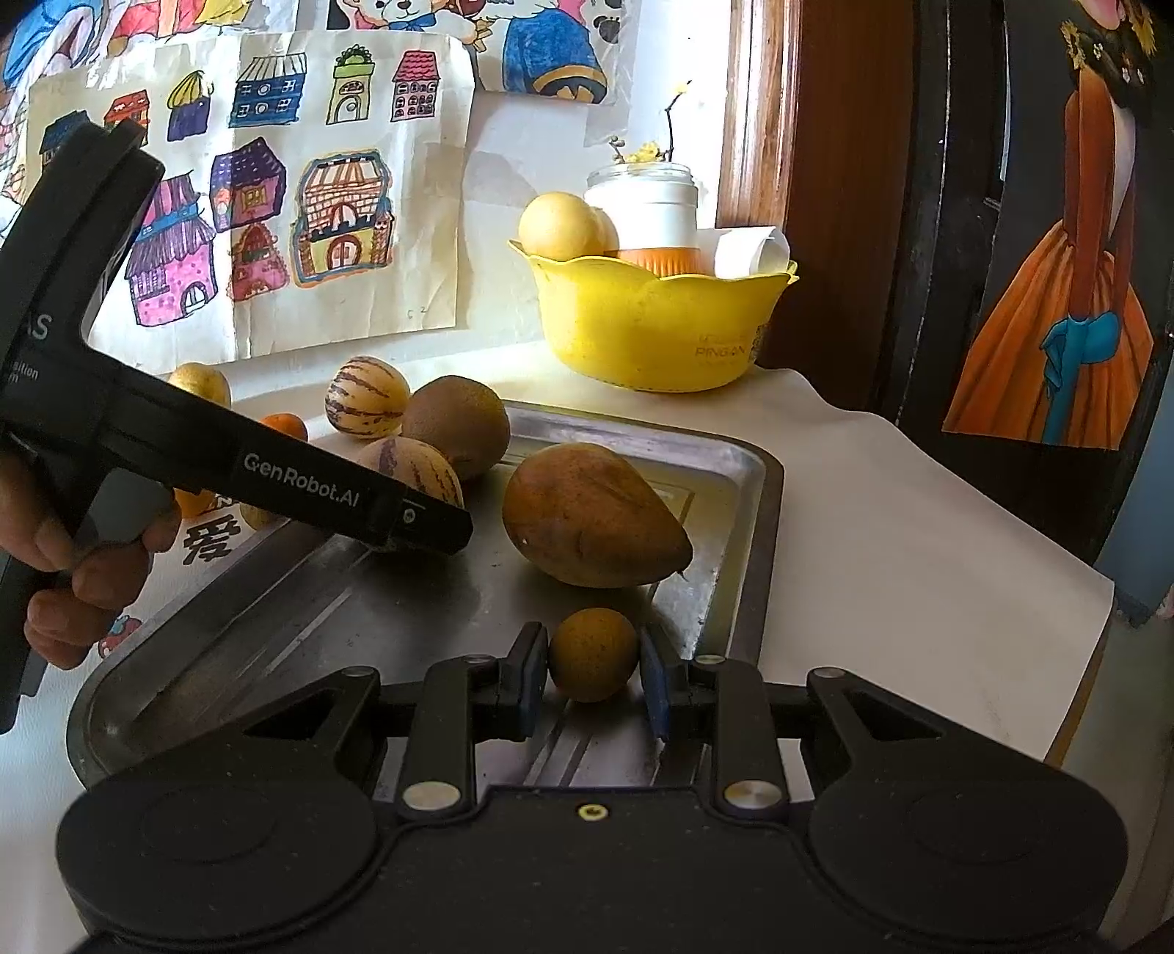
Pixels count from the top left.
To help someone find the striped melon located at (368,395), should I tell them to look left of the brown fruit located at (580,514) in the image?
yes
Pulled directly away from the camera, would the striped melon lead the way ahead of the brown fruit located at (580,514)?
yes
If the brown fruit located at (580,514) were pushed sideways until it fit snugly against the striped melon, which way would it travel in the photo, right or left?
left
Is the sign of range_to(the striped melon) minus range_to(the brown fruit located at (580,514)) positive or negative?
positive
